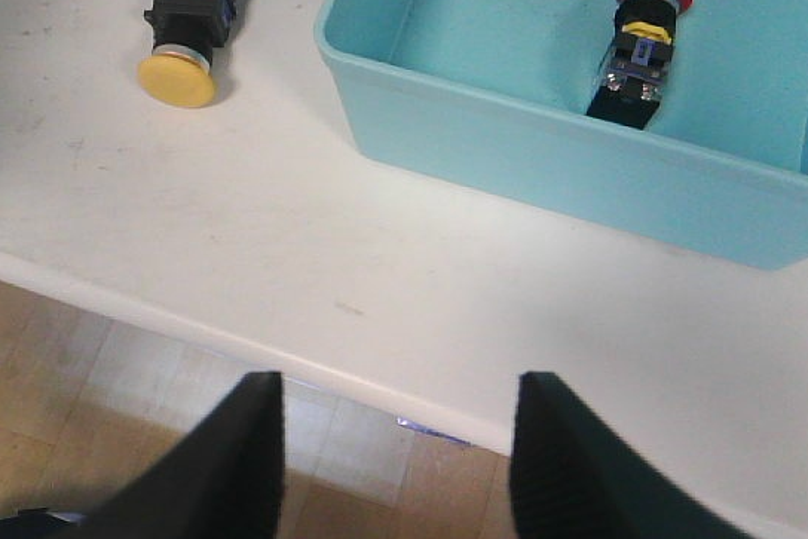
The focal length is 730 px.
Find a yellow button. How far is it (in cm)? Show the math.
Position in the image: (173, 79)
Opposite edges: (138, 80), (211, 80)
Size in pixels = 211 - 138 = 73 px
Real size ~ 3.7 cm
Distance from the camera = focal length * real size / size in pixels = 730 * 3.7 / 73 = 37.0 cm
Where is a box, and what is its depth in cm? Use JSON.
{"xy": [464, 61], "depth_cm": 39.4}
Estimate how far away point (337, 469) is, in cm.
109.3
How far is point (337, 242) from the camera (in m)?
0.365
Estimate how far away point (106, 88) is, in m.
0.394
